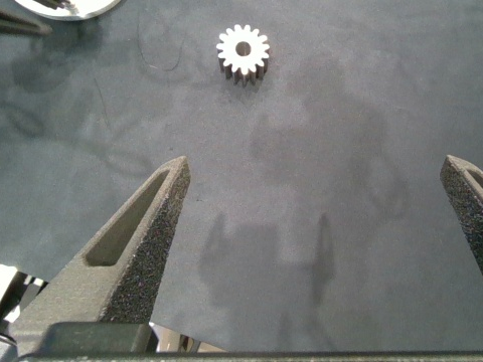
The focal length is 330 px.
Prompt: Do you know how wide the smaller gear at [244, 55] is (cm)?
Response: Somewhere near 4.8 centimeters.

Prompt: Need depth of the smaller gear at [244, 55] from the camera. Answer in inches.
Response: It's 13.0 inches away.

